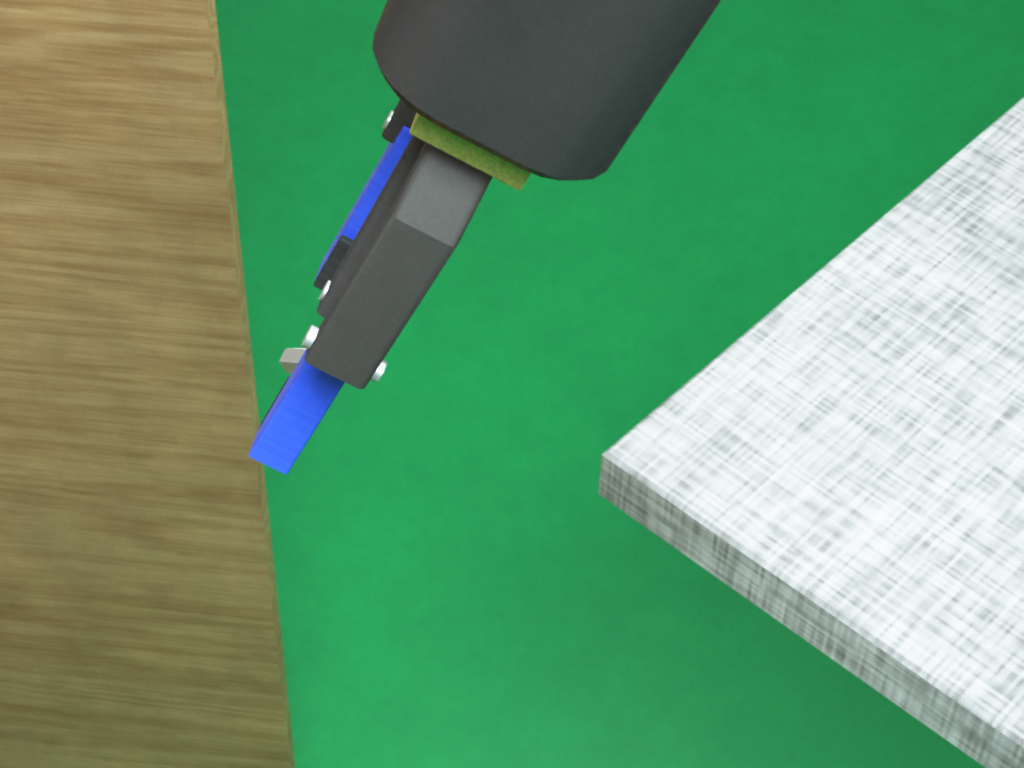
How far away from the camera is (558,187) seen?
200.0 centimetres

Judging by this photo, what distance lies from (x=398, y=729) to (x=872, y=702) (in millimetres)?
368

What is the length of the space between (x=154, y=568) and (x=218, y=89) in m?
0.365

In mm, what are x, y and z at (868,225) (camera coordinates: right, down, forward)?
(339, -151, 1973)

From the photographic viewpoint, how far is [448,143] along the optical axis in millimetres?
363

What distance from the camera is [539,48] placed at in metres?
0.343

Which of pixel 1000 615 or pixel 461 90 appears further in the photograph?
pixel 1000 615

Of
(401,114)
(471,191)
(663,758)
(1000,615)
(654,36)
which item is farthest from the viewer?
(663,758)

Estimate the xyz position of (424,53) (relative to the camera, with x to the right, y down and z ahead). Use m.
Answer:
(-0.015, -0.056, 0.349)

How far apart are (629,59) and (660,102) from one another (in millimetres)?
1765

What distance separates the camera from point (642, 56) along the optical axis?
1.127 ft

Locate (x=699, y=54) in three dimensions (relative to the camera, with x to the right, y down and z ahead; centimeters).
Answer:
(19.4, -34.0, 214.1)

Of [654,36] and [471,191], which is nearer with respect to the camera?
[654,36]

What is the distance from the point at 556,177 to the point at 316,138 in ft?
5.592

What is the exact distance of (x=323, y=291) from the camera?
411 mm

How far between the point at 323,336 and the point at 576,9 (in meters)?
0.090

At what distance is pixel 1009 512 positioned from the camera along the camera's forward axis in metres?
0.853

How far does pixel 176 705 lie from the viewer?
129.8cm

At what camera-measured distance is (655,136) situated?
2053mm

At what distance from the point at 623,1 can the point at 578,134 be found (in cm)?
2.7

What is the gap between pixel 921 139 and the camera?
2.058 meters

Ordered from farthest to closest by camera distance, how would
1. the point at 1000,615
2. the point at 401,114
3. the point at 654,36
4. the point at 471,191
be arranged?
the point at 1000,615
the point at 401,114
the point at 471,191
the point at 654,36
